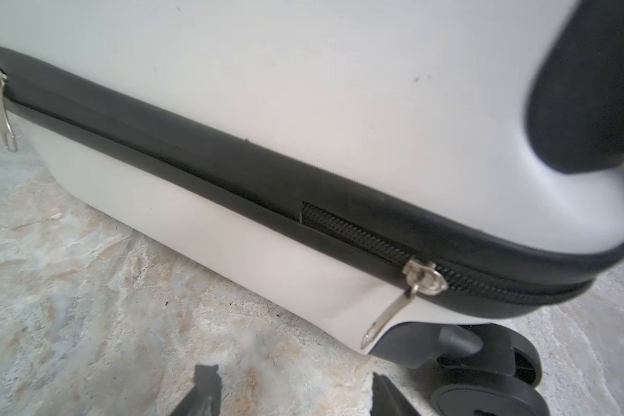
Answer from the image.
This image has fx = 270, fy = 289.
If a sonar at the camera pinged, whose echo would come back last, the luggage or the wheel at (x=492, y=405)? Return JSON.
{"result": "the wheel"}

To tow the wheel farther from the luggage, which way should the robot drag it, left or right? Return JSON.
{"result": "right"}

If the image were wrongly displayed as its mirror image, which way would one look from the wheel to find the luggage, left or right? Return JSON.
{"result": "right"}

If you crop this photo a little at a time from the top edge, which of the luggage or the wheel gets cut off first? Return JSON.
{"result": "the luggage"}

Would the lens need a longer focus distance for the luggage than for the wheel? Return JSON.
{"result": "no"}

